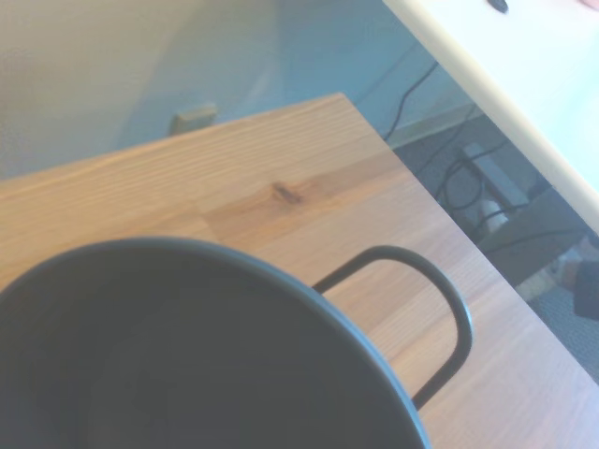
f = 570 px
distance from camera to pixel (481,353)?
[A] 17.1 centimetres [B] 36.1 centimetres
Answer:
B
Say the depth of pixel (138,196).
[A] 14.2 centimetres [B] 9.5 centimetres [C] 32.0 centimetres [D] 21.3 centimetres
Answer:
C
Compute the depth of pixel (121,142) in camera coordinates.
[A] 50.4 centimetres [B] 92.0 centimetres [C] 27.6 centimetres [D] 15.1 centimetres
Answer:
B
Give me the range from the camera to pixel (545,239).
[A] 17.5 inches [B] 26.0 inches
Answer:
B
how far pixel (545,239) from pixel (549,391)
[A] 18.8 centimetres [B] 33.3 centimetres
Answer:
B
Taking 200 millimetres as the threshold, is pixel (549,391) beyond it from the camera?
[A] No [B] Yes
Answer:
B
